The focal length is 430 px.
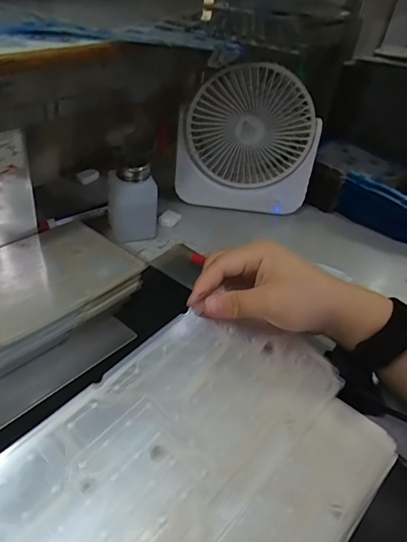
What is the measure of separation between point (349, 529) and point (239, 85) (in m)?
0.477

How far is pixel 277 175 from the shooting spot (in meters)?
0.617

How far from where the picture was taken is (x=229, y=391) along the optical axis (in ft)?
1.087

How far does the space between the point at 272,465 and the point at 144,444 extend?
0.089 meters

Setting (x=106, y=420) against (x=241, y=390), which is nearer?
(x=106, y=420)

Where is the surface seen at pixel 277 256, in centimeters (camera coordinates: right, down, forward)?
(6.1, -1.2, 35.9)

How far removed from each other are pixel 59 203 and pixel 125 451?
0.443 m

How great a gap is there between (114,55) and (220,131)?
258 millimetres

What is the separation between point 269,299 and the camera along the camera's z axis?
34.8 cm

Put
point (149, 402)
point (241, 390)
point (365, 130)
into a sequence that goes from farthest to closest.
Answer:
point (365, 130)
point (241, 390)
point (149, 402)

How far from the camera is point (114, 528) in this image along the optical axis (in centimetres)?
25.1

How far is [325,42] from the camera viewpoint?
0.619 m

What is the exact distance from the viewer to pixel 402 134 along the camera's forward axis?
696 mm

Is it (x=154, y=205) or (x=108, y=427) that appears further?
(x=154, y=205)

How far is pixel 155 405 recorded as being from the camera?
303mm

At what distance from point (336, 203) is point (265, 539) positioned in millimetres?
513

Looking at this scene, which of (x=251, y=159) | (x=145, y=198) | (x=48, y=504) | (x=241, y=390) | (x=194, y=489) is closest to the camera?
(x=48, y=504)

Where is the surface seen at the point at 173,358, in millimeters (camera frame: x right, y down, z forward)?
(-23, 66, 327)

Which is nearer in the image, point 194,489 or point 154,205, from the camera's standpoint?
point 194,489

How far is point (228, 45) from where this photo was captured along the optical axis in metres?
0.363

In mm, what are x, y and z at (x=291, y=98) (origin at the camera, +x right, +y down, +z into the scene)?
(119, -233, 586)

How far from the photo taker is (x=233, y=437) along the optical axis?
307mm

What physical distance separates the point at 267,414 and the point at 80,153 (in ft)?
1.838
